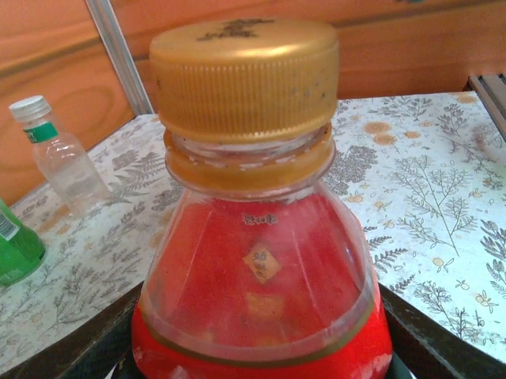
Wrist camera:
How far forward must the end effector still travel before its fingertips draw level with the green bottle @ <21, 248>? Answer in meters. About 0.205 meters.
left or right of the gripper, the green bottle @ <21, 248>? Left.
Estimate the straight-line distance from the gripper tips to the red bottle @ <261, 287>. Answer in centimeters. About 3.7 centimeters.
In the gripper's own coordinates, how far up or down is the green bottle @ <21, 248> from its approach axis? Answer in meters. Down 0.141 meters.
